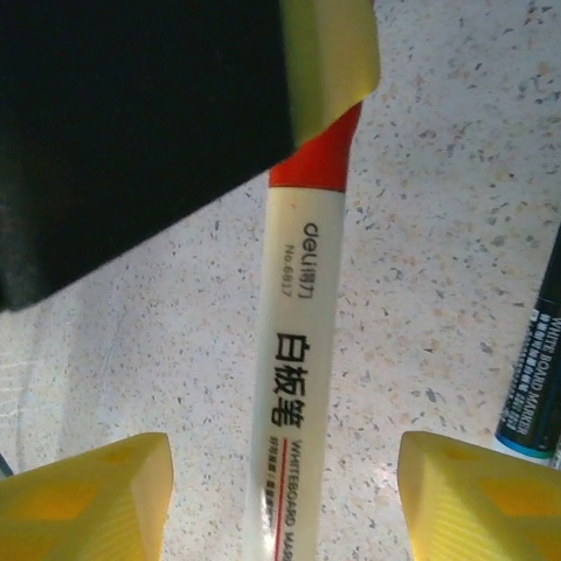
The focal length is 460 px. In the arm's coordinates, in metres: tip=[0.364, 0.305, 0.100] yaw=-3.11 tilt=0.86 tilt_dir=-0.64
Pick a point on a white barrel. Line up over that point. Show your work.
White barrel: at (297, 351)
Going straight down, the gripper lands at: (284, 455)
Offset right in the picture ≈ 0.006 m
Offset up in the picture ≈ 0.022 m
Picture right, in the arm's axes = (cos(yaw), sin(yaw)) = (cos(-3.11), sin(-3.11)) = (-1.000, -0.032)
Picture up, in the arm's axes = (-sin(yaw), cos(yaw)) = (0.032, -1.000)
Move = offset right · picture right + offset up · picture up = 0.006 · (-1.000, -0.032) + 0.022 · (0.032, -1.000) = (-0.005, -0.022) m
Target = tip + move = (0.364, 0.305) + (-0.005, -0.022) = (0.359, 0.283) m
Length of the move = √((-0.005)² + (-0.022)²) = 0.023 m
Lined up to begin with (within 0.02 m)? 0.023 ≥ 0.02, so no
